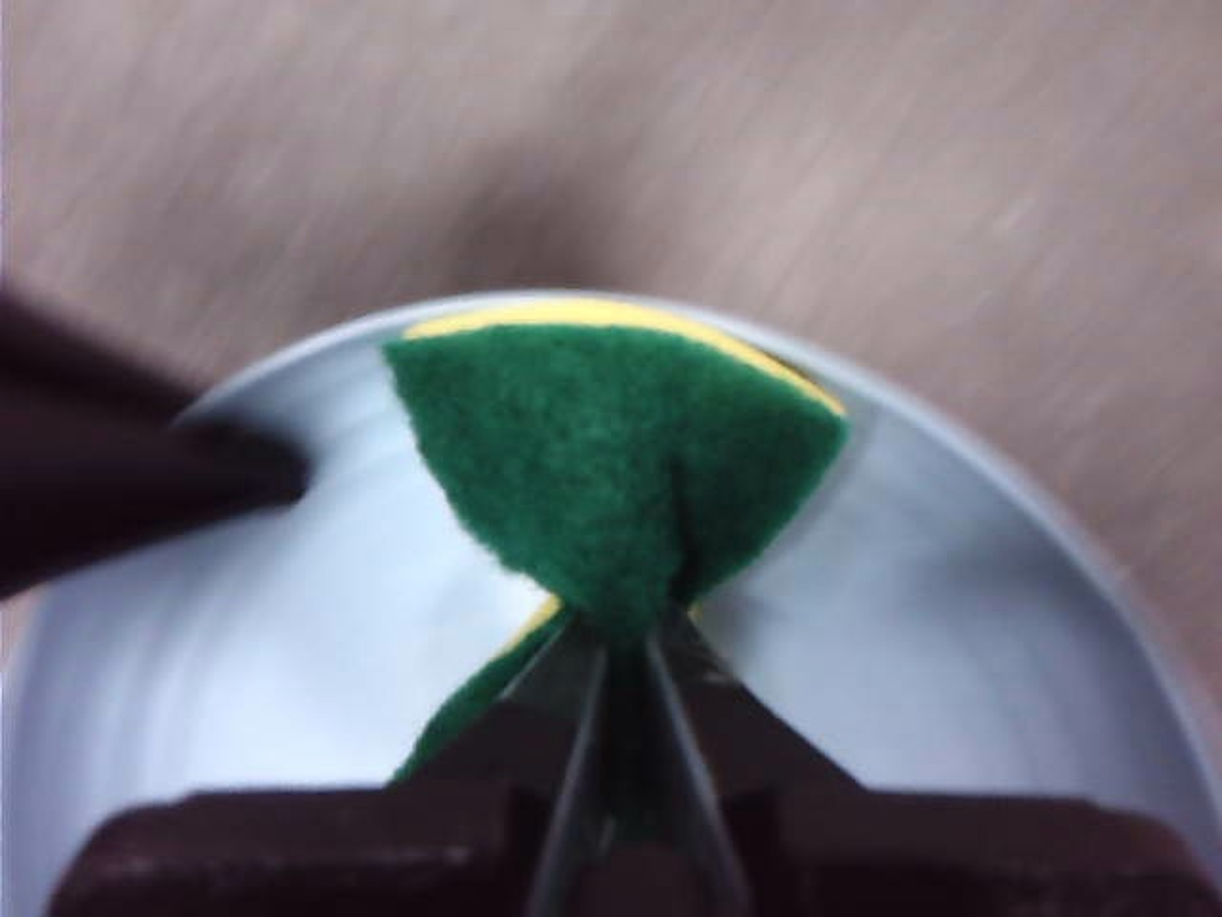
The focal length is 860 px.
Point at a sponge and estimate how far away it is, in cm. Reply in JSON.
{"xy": [625, 449], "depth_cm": 12.3}
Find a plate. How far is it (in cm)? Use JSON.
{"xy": [214, 696], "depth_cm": 20.6}
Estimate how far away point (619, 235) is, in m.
0.30
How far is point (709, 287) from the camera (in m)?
0.29
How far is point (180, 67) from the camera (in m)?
0.33
